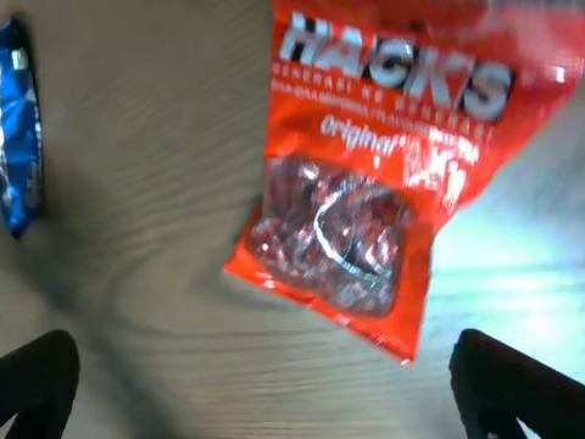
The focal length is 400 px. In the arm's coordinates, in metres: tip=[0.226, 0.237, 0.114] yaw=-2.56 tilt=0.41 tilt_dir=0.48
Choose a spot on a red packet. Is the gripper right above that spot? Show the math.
Red packet: pixel (361, 183)
Going straight down, the gripper lands at: (345, 223)
Offset right in the picture ~ 0.005 m
Offset up in the picture ~ 0.019 m
Picture right, in the arm's axes = (cos(yaw), sin(yaw)) = (cos(-2.56), sin(-2.56)) = (-0.836, -0.549)
Picture up, in the arm's axes = (-sin(yaw), cos(yaw)) = (0.549, -0.836)
Move = offset right * picture right + offset up * picture up = 0.005 * (-0.836, -0.549) + 0.019 * (0.549, -0.836) = (0.006, -0.019) m
Goal = tip + move = (0.226, 0.237) + (0.006, -0.019) = (0.232, 0.218) m
Length of the move = sqrt(0.006**2 + (-0.019)**2) = 0.01992 m
Lined up (within 0.02 m)? 0.01992 < 0.02, so yes
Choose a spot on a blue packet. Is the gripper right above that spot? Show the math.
Blue packet: pixel (7, 122)
Going straight down, the gripper lands at: (345, 223)
Offset right in the picture ~ -0.224 m
Offset up in the picture ~ 0.030 m
Picture right, in the arm's axes = (cos(yaw), sin(yaw)) = (cos(-2.56), sin(-2.56)) = (-0.836, -0.549)
Picture up, in the arm's axes = (-sin(yaw), cos(yaw)) = (0.549, -0.836)
Move = offset right * picture right + offset up * picture up = -0.224 * (-0.836, -0.549) + 0.030 * (0.549, -0.836) = (0.204, 0.098) m
Goal = tip + move = (0.226, 0.237) + (0.204, 0.098) = (0.430, 0.335) m
Length of the move = sqrt(0.204**2 + 0.098**2) = 0.226 m
Lined up (within 0.02 m)? 0.226 >= 0.02, so no
